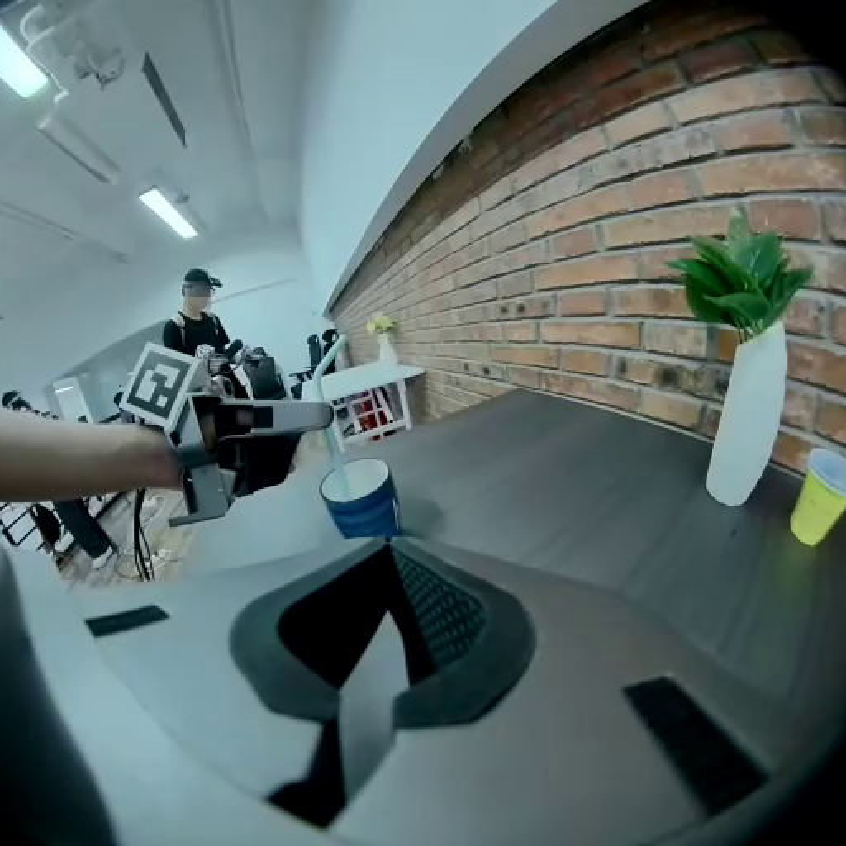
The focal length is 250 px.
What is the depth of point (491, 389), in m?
0.78
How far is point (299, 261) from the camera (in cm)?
358.0
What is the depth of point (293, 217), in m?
3.32
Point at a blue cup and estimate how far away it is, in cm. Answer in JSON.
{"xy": [359, 491], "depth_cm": 23.7}
